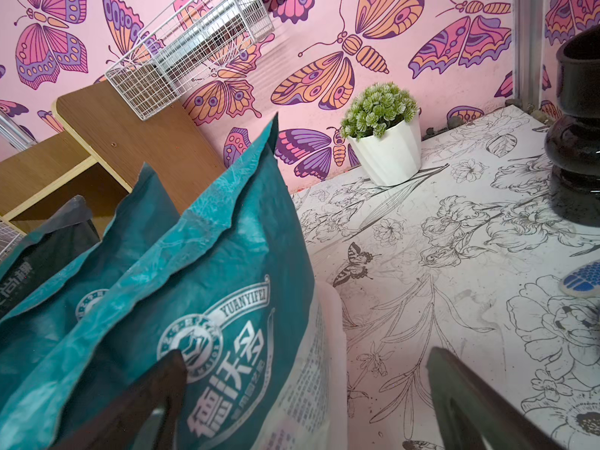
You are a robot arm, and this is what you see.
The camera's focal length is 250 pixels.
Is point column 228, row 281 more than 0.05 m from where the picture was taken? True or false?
true
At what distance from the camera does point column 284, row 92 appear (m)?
Its depth is about 0.580 m.
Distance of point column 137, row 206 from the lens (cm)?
The depth is 21.1 cm.
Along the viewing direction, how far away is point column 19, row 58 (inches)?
Depth: 23.5 in.
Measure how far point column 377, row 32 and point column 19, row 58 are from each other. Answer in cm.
My estimate is 81.2 cm.
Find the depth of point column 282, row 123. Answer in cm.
Point column 282, row 123 sits about 62.5 cm away.
